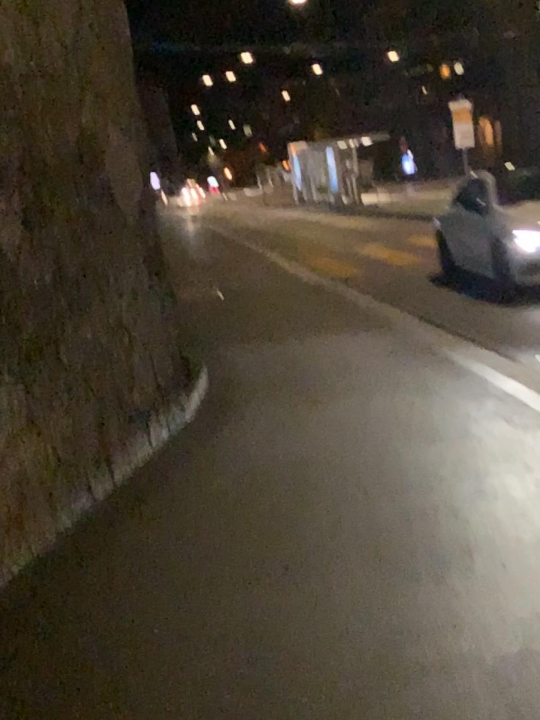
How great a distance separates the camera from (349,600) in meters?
3.79

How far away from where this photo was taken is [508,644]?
3.30 m

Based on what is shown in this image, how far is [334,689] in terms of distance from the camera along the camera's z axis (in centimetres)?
314

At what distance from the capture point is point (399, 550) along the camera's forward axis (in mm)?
4225

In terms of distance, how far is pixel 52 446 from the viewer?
495cm

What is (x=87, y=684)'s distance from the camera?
337 cm

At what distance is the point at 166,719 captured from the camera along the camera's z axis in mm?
3086
